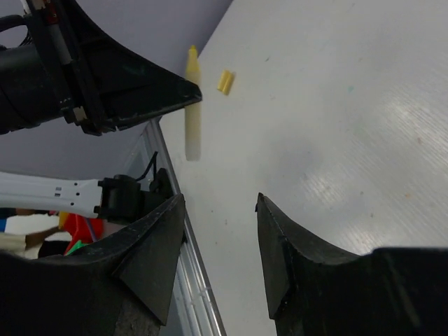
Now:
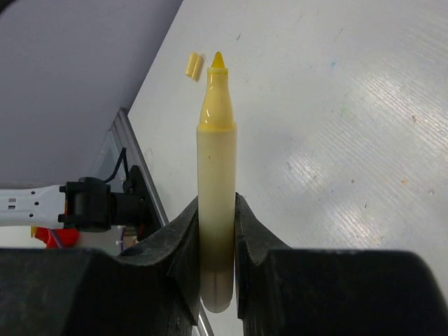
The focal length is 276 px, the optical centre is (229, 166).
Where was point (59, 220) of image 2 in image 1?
[95, 211]
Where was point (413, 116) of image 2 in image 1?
[418, 138]
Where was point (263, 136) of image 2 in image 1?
[284, 149]
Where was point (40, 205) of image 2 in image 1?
[81, 196]
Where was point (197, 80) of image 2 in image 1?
[227, 94]
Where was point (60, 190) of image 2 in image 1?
[98, 184]
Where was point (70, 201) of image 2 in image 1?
[105, 195]
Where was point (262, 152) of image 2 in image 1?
[282, 162]
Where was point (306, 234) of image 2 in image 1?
hidden
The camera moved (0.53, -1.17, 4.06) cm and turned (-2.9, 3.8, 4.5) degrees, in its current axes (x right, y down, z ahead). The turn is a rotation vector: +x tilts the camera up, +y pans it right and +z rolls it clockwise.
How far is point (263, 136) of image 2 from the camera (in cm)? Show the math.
Match in image 1: (284, 149)
Lens distortion: small
Corrected for the turn = (284, 149) rotated by (2.9, -3.8, -4.5) degrees = (263, 132)
Parallax in y = 132 - 136 = -4 px, too small to triangulate
Depth ≈ 35.6 cm
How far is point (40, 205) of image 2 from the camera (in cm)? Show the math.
Match in image 1: (81, 196)
Lens distortion: small
Corrected for the turn = (81, 196) rotated by (2.9, -3.8, -4.5) degrees = (60, 195)
Parallax in x = 60 - 40 = 20 px
Pixels from centre = 60 - 229 = -169 px
Depth = (focal length * move right - pixels from centre * move ahead) / parallax = (276 * 0.53 - (-169) * 4.06) / 20 = (146.28 - (-686.14)) / 20 = 832.42 / 20 = 41.6 cm
